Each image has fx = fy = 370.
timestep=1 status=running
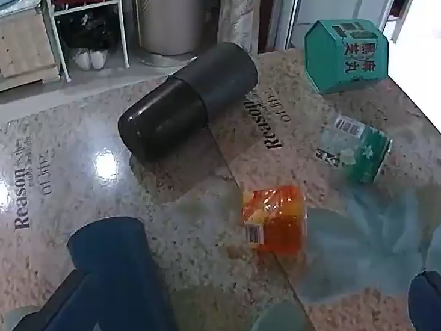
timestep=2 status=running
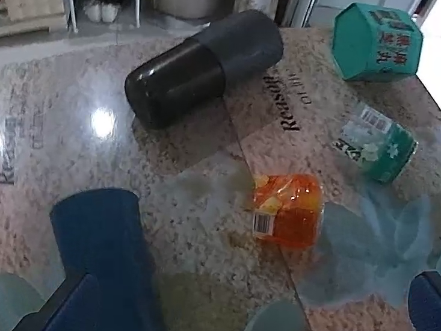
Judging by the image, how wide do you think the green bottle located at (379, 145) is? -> Just about 76 millimetres.
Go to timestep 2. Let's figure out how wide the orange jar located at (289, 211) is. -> Approximately 58 millimetres.
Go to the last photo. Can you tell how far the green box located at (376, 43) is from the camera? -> Depth: 422 millimetres.
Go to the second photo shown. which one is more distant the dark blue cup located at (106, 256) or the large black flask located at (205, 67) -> My answer is the large black flask.
